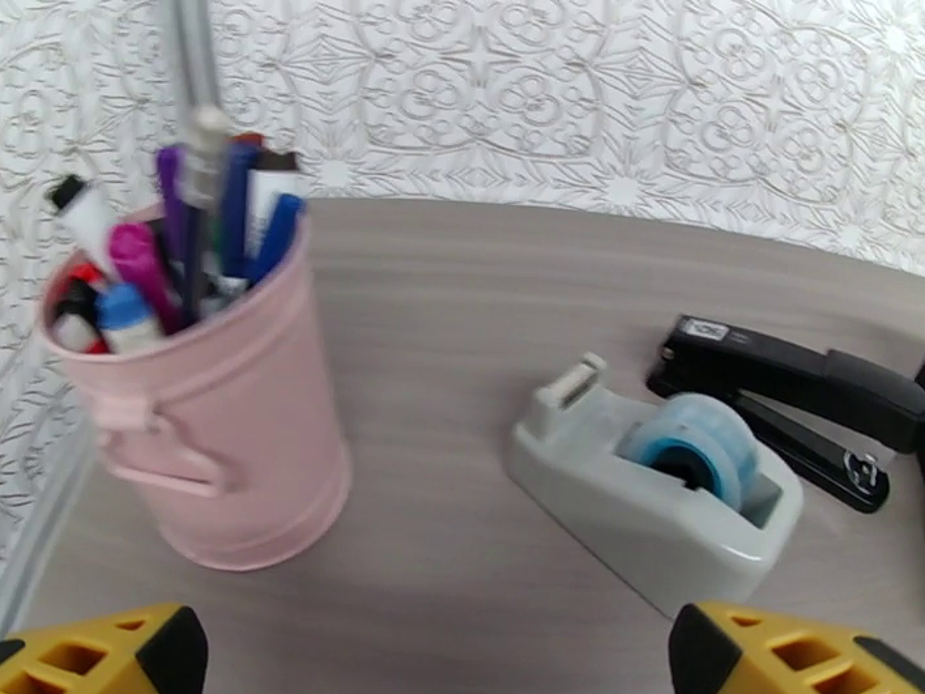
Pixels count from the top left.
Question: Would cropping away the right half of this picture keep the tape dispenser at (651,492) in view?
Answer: no

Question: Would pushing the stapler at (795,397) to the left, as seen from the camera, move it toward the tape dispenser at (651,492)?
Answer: yes

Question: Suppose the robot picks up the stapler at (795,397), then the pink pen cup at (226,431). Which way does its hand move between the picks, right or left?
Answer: left

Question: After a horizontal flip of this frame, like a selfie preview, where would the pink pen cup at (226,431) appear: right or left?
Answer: right

